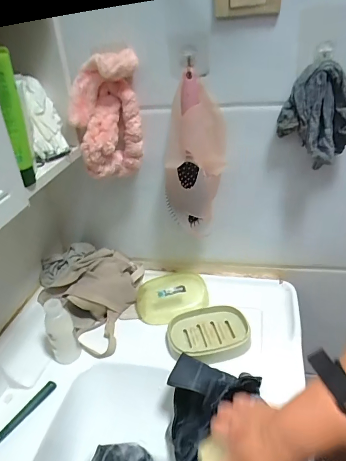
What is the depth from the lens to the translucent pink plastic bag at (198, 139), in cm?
56.2
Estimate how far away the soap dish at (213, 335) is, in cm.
59.1
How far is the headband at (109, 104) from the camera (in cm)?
52.1
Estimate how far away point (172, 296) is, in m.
0.647
